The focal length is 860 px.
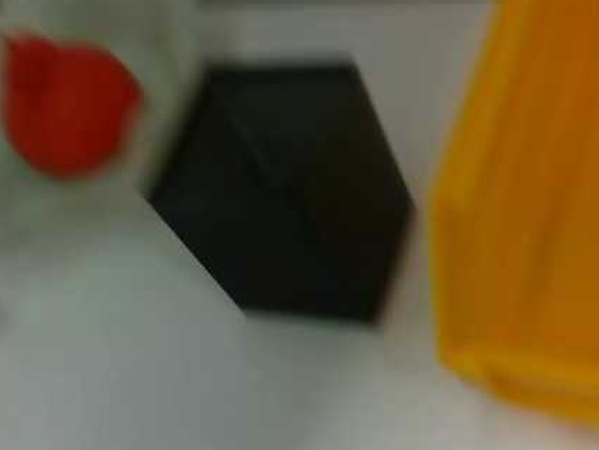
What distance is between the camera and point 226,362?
0.422 meters

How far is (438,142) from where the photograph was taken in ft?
1.483

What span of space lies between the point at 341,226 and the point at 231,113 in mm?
74

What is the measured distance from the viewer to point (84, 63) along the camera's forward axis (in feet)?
1.612

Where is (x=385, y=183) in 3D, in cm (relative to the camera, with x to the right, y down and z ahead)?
(3.8, -1.8, 38.2)

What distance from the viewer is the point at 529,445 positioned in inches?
13.77

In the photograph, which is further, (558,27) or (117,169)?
(117,169)

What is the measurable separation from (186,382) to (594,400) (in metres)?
0.200

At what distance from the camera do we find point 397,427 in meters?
0.372

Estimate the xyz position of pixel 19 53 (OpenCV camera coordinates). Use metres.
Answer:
(-0.155, -0.094, 0.476)

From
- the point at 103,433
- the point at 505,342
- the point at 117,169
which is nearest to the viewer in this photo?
the point at 505,342

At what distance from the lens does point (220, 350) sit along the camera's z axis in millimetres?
427

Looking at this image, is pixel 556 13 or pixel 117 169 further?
pixel 117 169

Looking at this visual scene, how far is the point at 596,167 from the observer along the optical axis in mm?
407

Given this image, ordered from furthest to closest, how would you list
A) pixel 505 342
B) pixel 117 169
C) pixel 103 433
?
pixel 117 169, pixel 103 433, pixel 505 342

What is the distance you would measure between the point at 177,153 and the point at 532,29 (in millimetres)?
146

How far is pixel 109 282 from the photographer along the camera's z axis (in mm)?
477

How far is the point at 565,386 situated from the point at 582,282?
0.101m

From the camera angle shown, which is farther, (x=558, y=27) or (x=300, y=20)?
(x=300, y=20)

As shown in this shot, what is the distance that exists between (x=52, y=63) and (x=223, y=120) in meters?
0.159

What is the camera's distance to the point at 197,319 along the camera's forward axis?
44.1cm

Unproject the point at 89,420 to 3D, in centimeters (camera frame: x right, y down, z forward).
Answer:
(-10.6, 9.9, 43.0)

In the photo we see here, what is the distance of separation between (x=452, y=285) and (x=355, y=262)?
0.073 metres
